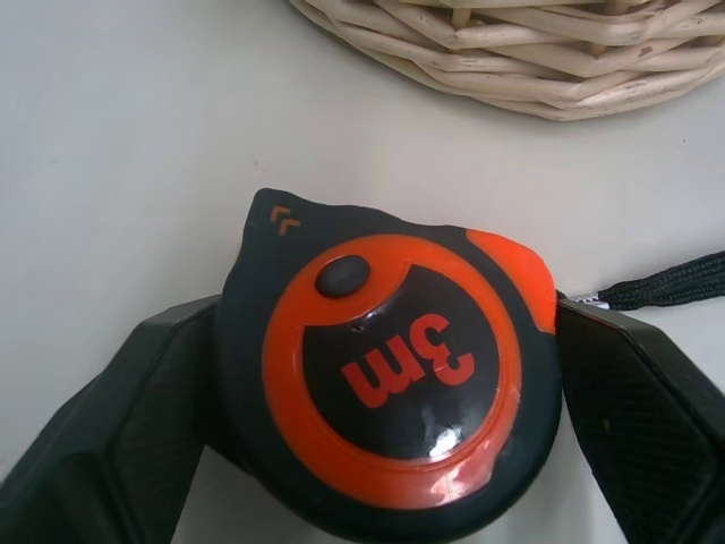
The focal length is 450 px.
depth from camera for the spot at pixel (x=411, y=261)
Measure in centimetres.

7.8 cm

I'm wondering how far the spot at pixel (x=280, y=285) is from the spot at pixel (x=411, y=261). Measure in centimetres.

2.3 cm

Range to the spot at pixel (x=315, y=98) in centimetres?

13.8 cm

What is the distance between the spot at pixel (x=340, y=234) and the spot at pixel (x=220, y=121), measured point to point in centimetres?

7.3 cm

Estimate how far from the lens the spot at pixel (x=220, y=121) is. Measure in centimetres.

13.3 cm

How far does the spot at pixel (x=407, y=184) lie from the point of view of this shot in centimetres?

12.7 cm

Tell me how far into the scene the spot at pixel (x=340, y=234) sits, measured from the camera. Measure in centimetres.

8.3 cm

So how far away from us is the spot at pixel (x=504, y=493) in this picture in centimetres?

6.9 cm

